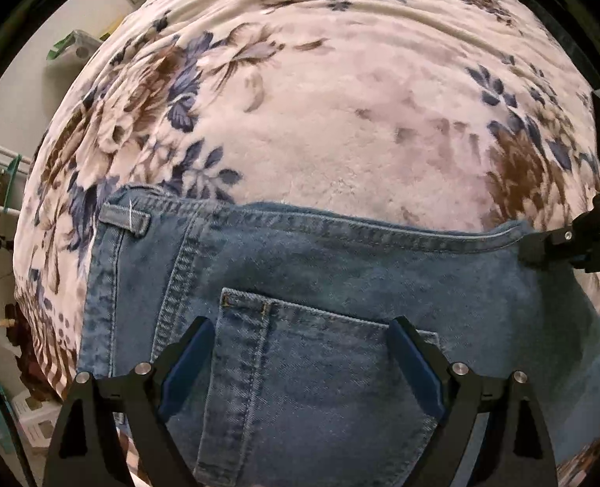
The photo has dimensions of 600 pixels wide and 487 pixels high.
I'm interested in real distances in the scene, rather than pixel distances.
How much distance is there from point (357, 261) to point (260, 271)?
52 millimetres

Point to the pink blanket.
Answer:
(337, 123)

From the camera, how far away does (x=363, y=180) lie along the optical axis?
0.527 feet

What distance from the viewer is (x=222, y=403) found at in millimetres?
113

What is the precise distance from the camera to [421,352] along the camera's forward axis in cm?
8.1

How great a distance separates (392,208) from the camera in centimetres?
15.7

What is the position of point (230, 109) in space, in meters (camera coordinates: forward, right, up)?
(0.181, -0.061, 0.118)

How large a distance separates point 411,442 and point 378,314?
0.09 m

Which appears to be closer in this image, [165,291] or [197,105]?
[165,291]

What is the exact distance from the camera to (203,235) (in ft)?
0.45

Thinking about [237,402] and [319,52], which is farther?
[319,52]

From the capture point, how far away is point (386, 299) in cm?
11.8

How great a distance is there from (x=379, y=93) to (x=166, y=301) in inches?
8.93

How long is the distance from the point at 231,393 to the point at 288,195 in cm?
13.2

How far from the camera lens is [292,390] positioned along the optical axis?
11.2cm

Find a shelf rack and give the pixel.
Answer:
(5, 181)

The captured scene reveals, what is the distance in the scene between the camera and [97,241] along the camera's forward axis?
147 mm

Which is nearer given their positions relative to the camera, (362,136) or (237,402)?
(237,402)

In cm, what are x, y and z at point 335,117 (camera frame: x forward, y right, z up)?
(16.9, 2.7, 9.9)
